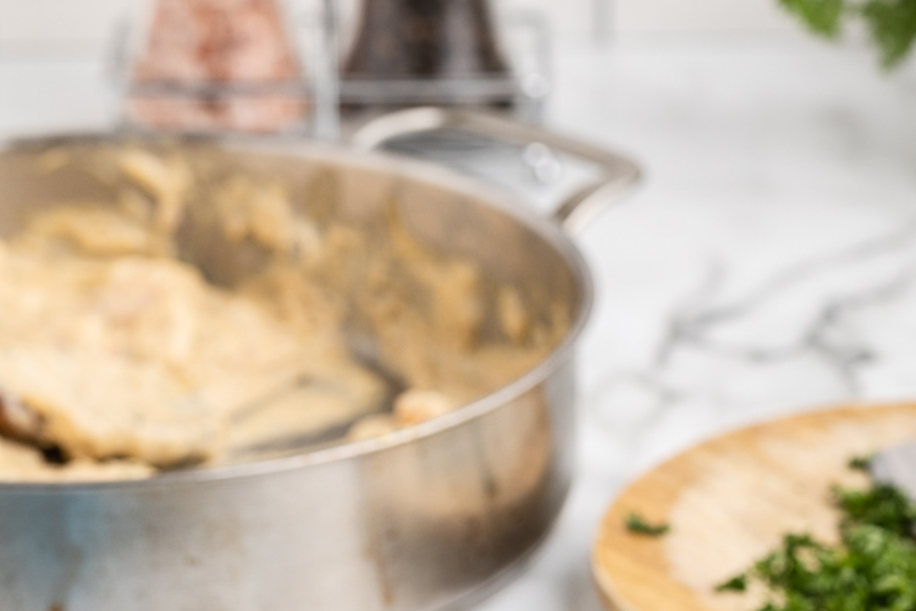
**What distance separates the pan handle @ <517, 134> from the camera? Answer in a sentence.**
The pan handle @ <517, 134> has a depth from the camera of 1069 mm.

